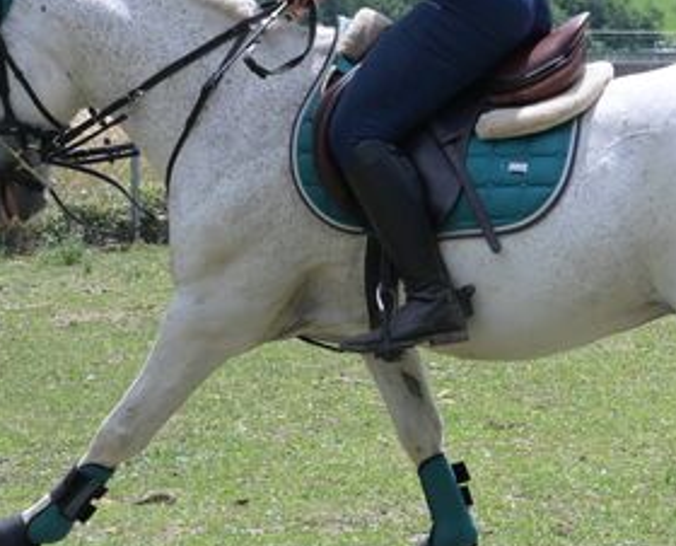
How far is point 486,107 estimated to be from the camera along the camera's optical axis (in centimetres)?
753

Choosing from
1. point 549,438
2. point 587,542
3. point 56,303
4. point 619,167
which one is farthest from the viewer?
point 56,303

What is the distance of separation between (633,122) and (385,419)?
181 inches

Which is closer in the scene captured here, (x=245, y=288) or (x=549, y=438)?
(x=245, y=288)

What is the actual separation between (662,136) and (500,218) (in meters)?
0.59

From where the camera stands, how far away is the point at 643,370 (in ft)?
42.9

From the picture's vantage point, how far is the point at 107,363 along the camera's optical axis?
13.8 m

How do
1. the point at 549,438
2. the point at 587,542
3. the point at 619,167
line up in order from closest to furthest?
1. the point at 619,167
2. the point at 587,542
3. the point at 549,438

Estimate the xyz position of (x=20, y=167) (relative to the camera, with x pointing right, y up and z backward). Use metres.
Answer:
(-1.13, 0.38, -8.33)

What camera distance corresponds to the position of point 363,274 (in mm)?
7785

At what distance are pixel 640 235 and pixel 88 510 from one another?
2134mm

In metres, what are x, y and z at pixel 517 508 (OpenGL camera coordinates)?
(0.73, -0.95, -9.32)

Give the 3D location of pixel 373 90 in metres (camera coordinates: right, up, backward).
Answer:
(0.11, 0.59, -7.46)

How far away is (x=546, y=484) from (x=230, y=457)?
5.42 ft

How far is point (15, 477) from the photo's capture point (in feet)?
34.2

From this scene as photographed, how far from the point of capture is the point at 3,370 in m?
13.6

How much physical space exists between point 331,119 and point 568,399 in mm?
4925

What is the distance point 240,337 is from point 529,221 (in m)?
1.10

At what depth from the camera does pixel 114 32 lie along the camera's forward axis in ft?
26.8

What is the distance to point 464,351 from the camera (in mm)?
7733

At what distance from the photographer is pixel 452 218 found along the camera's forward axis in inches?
294

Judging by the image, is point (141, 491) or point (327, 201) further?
point (141, 491)

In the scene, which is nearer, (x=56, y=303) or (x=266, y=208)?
(x=266, y=208)
